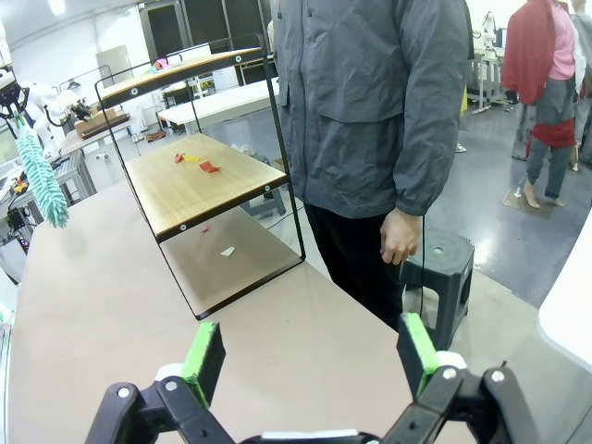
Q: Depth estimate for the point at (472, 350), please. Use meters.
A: 1.146 m
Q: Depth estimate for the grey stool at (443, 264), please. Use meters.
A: 1.104 m
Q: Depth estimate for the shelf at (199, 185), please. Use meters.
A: 0.495 m
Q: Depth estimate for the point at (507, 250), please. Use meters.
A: 1.577 m
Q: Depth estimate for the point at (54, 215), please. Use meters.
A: 0.625 m
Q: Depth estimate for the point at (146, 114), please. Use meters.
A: 4.909 m
